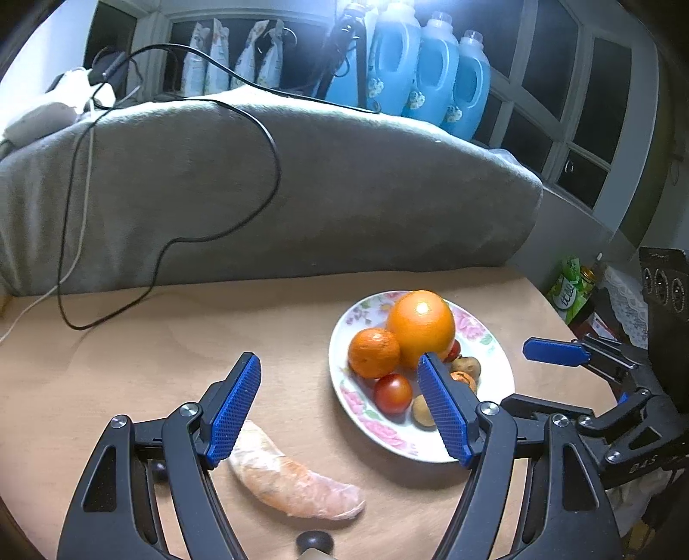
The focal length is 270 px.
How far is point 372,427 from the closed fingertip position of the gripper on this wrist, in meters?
0.075

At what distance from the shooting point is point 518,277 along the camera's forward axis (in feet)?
1.329

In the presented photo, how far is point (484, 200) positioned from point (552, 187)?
68.00 inches

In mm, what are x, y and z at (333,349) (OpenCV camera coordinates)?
(-5, 50, 208)

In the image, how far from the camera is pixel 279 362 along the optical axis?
0.220 m

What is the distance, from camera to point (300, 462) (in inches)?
6.24

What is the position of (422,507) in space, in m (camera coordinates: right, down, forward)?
(0.062, 0.164, 0.139)

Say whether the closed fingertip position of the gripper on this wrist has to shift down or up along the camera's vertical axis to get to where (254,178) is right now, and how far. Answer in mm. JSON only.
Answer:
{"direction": "up", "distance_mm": 130}

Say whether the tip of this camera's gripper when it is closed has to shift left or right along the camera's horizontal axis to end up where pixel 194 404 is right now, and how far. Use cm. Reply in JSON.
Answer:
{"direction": "left", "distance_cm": 4.8}

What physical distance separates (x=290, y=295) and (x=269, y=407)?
12.7 cm

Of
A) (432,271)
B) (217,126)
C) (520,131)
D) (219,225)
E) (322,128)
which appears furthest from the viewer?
(520,131)

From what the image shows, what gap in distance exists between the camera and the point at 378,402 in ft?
0.628

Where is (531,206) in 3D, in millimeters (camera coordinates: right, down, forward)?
(312, -129, 336)

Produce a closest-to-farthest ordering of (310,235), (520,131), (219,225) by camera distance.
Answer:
(219,225)
(310,235)
(520,131)

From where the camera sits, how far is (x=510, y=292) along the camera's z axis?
14.48 inches

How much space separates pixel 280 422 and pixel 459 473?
152mm

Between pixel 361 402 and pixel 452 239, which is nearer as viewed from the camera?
pixel 361 402

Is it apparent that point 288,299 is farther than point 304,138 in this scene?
Yes

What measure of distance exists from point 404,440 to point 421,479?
0.042 meters

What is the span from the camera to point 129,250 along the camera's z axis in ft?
0.687

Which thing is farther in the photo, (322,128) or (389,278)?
(389,278)

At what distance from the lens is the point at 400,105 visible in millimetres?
426

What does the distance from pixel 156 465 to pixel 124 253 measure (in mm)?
207

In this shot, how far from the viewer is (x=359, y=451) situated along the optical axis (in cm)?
17.3

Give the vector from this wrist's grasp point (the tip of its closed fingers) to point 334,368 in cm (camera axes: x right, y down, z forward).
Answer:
(-0.4, 2.8, 6.5)

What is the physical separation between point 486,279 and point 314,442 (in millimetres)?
355

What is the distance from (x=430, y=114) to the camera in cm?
44.1
